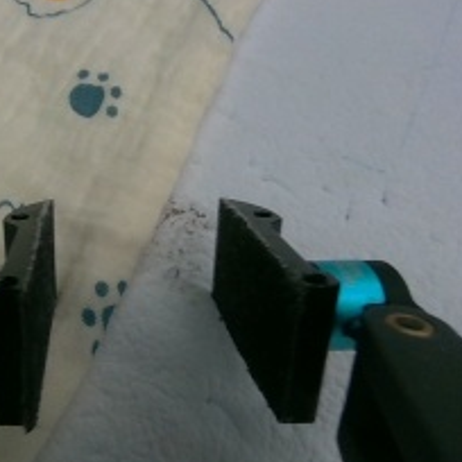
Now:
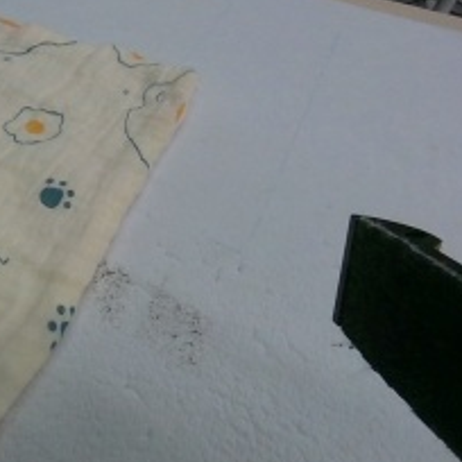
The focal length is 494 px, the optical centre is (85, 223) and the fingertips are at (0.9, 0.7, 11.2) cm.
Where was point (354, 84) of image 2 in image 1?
out of view
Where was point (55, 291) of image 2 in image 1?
[94, 257]
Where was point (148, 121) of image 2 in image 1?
out of view
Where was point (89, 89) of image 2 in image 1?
out of view
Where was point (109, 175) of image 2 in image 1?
[173, 59]
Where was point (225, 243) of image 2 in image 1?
[359, 158]
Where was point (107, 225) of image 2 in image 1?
[175, 141]
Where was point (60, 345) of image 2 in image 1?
[104, 340]
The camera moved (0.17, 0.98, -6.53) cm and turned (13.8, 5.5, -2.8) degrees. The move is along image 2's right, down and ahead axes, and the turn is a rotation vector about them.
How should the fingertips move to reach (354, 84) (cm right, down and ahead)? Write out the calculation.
In image 1: out of view, so can't triangulate
Depth by eye ≈ 27.0 cm
Right of the camera = (x - centre x) × depth / focal length = (354 - 85) × 27.0 / 494 = 14.7 cm
Down from the camera = (y - centre y) × depth / focal length = (84 - 223) × 27.0 / 494 = -7.6 cm
From the fingertips = (right, down, depth) - fingertips = (14.7, -7.6, 27.0) - (0.9, 0.7, 11.2) = (13.8, -8.3, 15.8) cm
Between the fingers? no
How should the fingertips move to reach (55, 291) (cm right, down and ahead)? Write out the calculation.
In image 1: (94, 257)
Lens distortion: small
Without the rotation = (94, 257) rotated by (-13.8, -5.5, 2.8) degrees = (41, 381)
Disparity in y = 381 - 291 = 90 px
Pixels from centre = 381 - 223 = 158 px
Depth = (focal length × move down - pixels from centre × move ahead) / disparity = (494 × 0.98 - 158 × (-6.53)) / 90 = (484.12 - (-1031.74)) / 90 = 1515.86 / 90 = 16.8 cm
Right of the camera = (x - centre x) × depth / focal length = (55 - 85) × 16.8 / 494 = -1.0 cm
Down from the camera = (y - centre y) × depth / focal length = (291 - 223) × 16.8 / 494 = 2.3 cm
From the fingertips = (right, down, depth) - fingertips = (-1.0, 2.3, 16.8) - (0.9, 0.7, 11.2) = (-1.9, 1.6, 5.6) cm
Between the fingers? no
